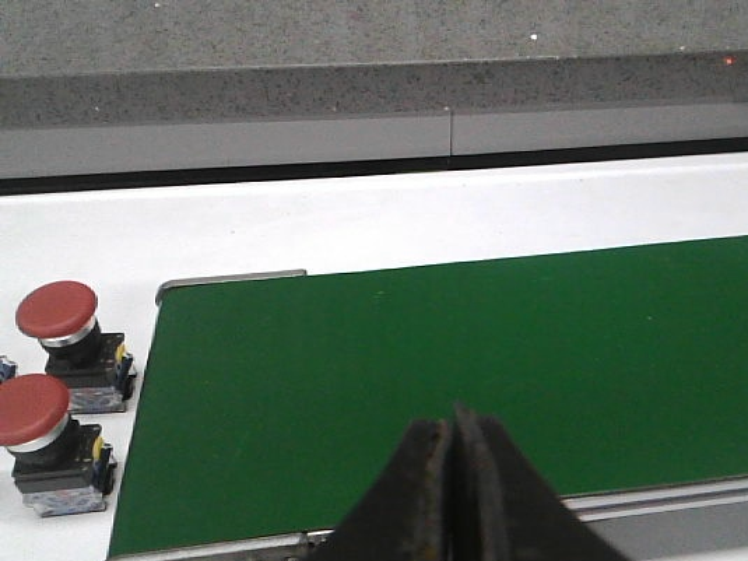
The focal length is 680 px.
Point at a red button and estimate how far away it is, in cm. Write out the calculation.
Position in the image: (58, 308)
Opposite edges: (17, 309), (95, 309)
Apparent span = 95 - 17 = 78 px
Physical span: about 3.8 cm
Distance from the camera = focal length * physical span / apparent span = 680 * 3.8 / 78 = 33.1 cm
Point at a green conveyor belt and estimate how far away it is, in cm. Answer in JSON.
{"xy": [681, 363], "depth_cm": 33.9}
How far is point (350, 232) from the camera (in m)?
0.51
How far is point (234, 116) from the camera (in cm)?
50.8
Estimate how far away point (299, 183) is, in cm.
54.5
